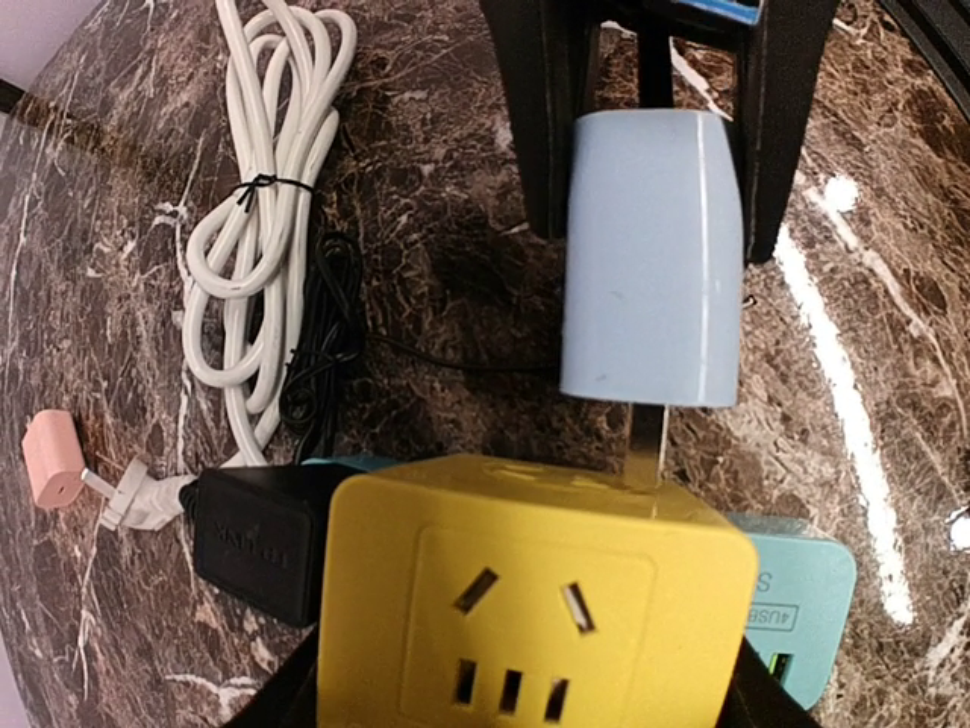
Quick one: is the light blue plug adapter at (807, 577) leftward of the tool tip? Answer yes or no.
No

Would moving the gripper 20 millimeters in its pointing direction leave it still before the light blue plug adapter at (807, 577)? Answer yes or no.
No

